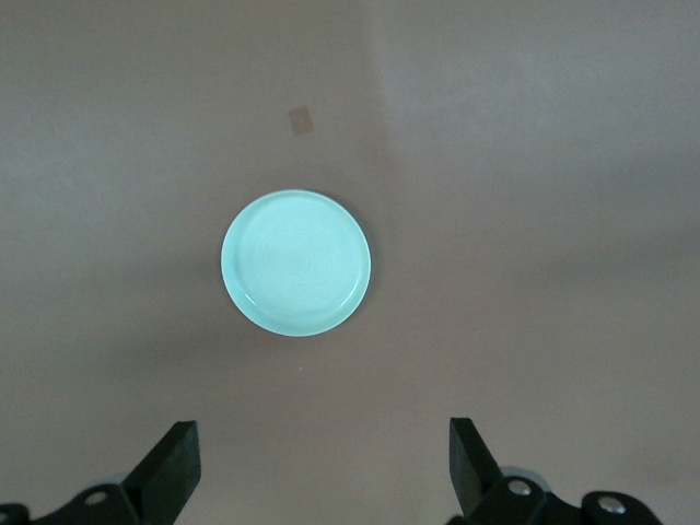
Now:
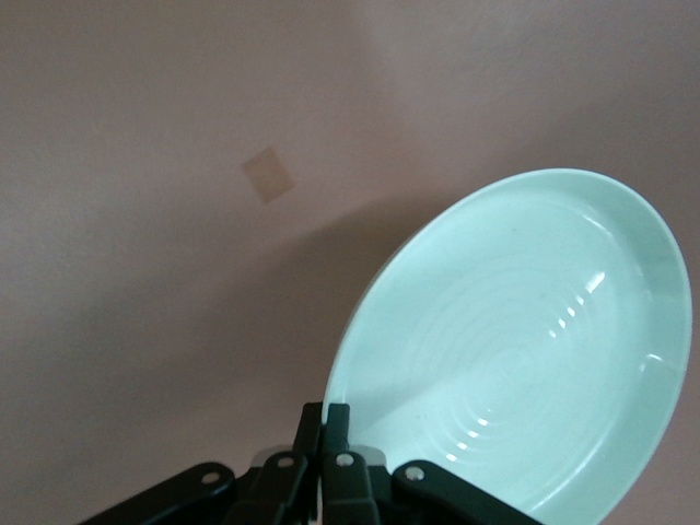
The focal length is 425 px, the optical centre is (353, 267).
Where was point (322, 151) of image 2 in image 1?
[332, 116]
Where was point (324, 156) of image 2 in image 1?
[333, 119]
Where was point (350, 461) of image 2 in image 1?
on the gripper
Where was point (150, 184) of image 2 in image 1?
[239, 109]
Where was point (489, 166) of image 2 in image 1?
[421, 149]
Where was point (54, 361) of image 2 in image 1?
[156, 192]
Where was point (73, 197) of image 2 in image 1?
[199, 105]
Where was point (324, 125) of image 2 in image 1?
[337, 103]
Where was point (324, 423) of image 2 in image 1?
on the gripper
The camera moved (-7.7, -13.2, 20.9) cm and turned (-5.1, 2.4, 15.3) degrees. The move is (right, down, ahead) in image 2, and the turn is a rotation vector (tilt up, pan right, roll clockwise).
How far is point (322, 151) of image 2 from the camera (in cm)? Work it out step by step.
Match in image 1: (332, 116)
Lens distortion: small
Corrected for the turn = (332, 116) rotated by (5.1, -2.4, -15.3) degrees = (267, 85)
Parallax in y = 85 - 151 = -66 px
Pixels from centre = 85 - 267 = -182 px
Depth = (focal length · move down - pixels from centre · move ahead) / parallax = (425 · (-13.2) - (-182) · 20.9) / (-66) = (-5610 - (-3803.8)) / (-66) = -1806.2 / (-66) = 27.4 cm
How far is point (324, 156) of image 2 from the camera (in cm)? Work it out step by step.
Match in image 1: (333, 119)
Lens distortion: small
Corrected for the turn = (333, 119) rotated by (5.1, -2.4, -15.3) degrees = (269, 88)
Parallax in y = 88 - 156 = -68 px
Pixels from centre = 88 - 267 = -179 px
Depth = (focal length · move down - pixels from centre · move ahead) / parallax = (425 · (-13.2) - (-179) · 20.9) / (-68) = (-5610 - (-3741.1)) / (-68) = -1868.9 / (-68) = 27.5 cm
